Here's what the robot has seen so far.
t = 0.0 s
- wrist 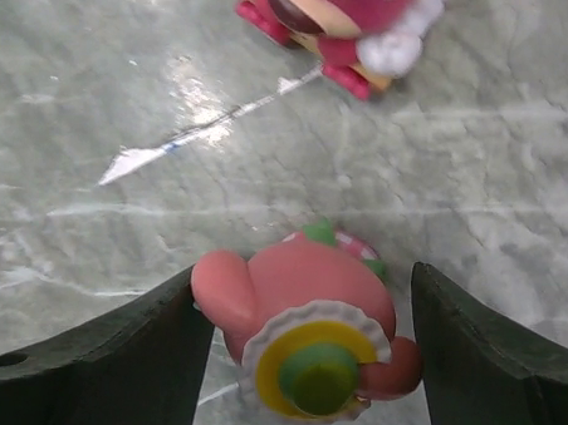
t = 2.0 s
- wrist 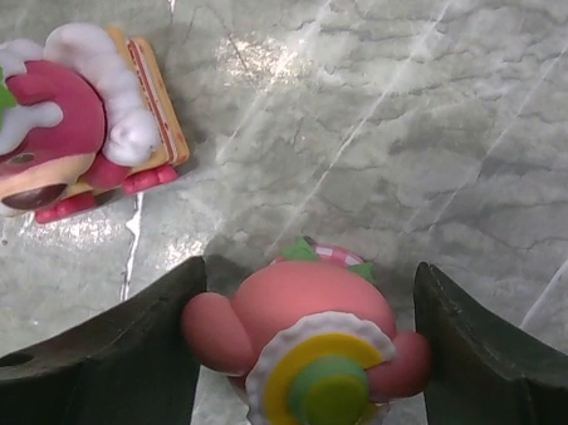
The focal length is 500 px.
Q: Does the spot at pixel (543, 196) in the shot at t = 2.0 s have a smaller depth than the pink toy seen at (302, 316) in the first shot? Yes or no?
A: no
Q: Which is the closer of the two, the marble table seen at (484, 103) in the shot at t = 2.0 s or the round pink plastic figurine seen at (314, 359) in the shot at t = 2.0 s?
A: round pink plastic figurine
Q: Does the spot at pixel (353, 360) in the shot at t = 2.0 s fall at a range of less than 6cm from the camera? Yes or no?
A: no
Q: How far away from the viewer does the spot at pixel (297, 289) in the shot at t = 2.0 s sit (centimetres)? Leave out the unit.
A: 11
